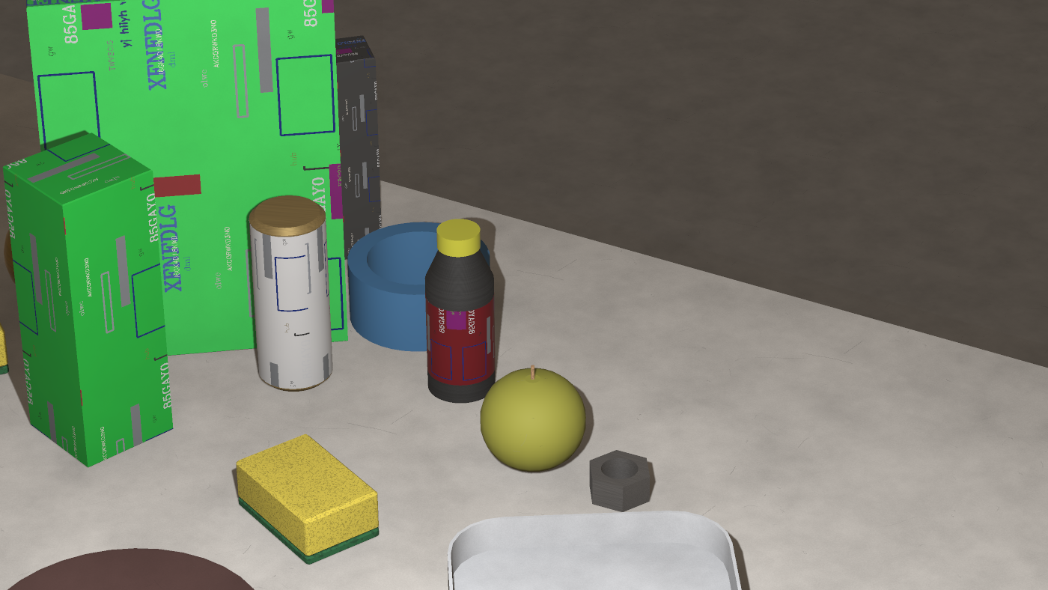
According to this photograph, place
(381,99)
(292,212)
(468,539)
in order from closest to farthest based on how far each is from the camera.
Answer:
1. (468,539)
2. (292,212)
3. (381,99)

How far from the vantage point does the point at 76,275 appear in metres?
2.021

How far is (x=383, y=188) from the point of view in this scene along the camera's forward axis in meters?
2.426

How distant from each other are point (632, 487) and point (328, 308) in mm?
268

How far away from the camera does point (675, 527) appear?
2.007 m

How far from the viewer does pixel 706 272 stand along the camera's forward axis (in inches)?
91.03

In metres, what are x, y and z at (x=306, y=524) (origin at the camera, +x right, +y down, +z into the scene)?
(-0.140, 0.148, 1.983)

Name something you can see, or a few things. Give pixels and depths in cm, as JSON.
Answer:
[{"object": "bottle", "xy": [459, 316], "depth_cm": 212.5}, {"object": "can", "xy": [291, 293], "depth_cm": 212.9}]

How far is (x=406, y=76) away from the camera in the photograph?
13.976 ft

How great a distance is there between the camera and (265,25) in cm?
209.3

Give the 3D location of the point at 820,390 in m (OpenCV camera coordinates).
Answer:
(0.209, 0.067, 2.173)

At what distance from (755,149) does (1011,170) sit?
33.6cm

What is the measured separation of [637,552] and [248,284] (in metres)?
0.375

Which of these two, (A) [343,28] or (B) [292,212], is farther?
(A) [343,28]

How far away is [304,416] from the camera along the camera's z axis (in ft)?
7.051

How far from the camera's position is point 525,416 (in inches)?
80.67

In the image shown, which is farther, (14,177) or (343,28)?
(343,28)

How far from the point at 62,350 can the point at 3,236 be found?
32.6 cm
